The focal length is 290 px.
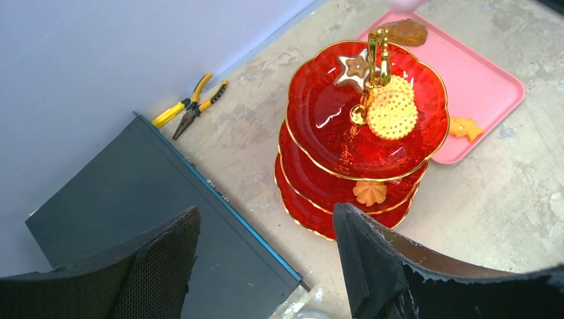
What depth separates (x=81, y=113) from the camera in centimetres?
50.6

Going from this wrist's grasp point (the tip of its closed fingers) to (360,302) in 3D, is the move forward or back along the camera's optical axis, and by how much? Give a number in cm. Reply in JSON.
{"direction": "back", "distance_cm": 4.5}

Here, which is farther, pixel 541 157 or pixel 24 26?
pixel 541 157

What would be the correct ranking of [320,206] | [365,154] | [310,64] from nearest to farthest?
1. [365,154]
2. [310,64]
3. [320,206]

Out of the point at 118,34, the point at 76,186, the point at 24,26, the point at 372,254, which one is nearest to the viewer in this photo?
the point at 372,254

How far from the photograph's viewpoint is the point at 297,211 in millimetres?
463

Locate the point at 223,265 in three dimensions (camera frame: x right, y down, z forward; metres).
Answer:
(-0.099, 0.163, 0.450)

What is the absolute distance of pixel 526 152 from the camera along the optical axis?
475mm

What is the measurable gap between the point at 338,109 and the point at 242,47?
410 mm

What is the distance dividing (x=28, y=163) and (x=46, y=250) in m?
0.158

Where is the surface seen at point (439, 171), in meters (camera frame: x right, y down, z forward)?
(0.263, 0.016, 0.487)

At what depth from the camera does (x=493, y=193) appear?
463 millimetres

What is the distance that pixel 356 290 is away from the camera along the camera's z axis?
0.109m

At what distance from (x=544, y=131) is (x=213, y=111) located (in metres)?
0.603

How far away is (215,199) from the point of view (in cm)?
48.6

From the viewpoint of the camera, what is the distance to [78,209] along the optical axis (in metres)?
0.519

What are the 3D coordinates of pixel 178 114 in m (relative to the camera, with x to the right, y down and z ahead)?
(-0.228, -0.101, 0.605)

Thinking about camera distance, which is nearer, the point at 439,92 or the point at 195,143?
the point at 439,92

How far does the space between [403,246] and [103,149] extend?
0.609m

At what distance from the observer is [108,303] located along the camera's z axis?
0.068 meters

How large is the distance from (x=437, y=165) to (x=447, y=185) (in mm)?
37

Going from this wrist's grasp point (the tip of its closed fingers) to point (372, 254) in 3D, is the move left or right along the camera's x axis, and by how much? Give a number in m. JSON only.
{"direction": "right", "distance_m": 0.035}

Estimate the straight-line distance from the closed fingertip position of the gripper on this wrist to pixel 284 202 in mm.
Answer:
327

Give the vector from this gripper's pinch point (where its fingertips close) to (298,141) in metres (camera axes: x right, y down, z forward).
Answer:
(0.020, -0.044, 0.122)

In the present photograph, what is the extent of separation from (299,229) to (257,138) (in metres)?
0.193

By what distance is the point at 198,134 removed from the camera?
58.1cm
